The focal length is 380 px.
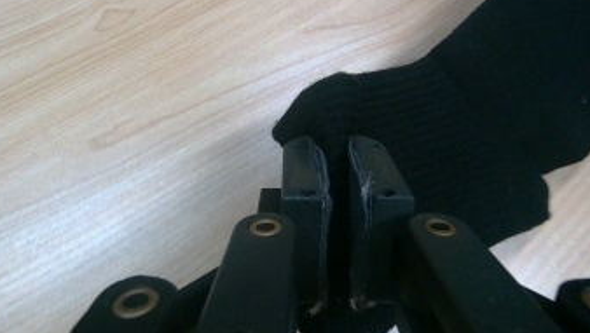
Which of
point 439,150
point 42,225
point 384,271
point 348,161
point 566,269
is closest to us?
point 384,271

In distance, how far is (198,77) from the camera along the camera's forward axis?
17.8cm

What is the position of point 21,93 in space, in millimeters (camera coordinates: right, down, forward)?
(-121, -33, 164)

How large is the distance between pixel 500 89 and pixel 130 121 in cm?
15.7

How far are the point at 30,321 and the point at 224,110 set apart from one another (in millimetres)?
109

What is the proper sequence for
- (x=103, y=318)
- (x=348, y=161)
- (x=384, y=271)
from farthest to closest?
(x=348, y=161)
(x=384, y=271)
(x=103, y=318)

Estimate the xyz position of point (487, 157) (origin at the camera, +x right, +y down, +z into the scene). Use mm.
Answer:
(69, -3, 135)

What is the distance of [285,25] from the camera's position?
195mm

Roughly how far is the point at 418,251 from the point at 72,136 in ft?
0.499

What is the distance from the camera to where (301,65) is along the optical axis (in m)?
0.187

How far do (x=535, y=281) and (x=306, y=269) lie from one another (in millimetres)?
133

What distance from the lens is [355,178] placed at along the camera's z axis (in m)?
0.088

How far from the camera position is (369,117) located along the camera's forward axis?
4.65 inches

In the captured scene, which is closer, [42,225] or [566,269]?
[42,225]

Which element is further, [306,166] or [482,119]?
[482,119]

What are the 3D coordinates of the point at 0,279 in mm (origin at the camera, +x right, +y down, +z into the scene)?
(-108, 42, 138)

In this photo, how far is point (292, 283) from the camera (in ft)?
0.198

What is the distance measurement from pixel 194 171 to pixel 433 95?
10.1cm

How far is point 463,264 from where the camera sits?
0.206 ft

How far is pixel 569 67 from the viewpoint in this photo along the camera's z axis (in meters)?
0.163

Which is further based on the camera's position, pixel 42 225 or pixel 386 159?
pixel 42 225

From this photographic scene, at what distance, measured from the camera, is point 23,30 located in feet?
0.575

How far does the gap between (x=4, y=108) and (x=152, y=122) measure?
6.3 centimetres
